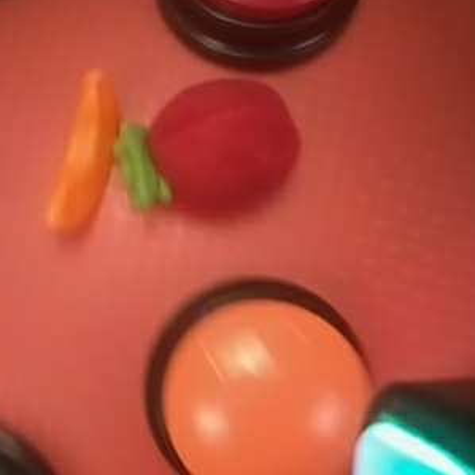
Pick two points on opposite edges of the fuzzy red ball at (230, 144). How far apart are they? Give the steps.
Physical span ≈ 5.4 cm
Edge pixels: (164, 175), (289, 117)
Span in the image = sqrt((289 - 164)^2 + (175 - 117)^2) = 138 px
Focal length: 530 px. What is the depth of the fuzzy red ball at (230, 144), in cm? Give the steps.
Distance = focal length * physical span / span in the image = 530 * 5.4 / 138 = 20.7 cm
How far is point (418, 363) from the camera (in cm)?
22.4
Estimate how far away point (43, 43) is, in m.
0.236
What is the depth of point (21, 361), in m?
0.229
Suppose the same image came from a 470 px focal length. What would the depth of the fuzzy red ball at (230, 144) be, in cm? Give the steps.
Distance = focal length * physical span / span in the image = 470 * 5.4 / 138 = 18.4 cm
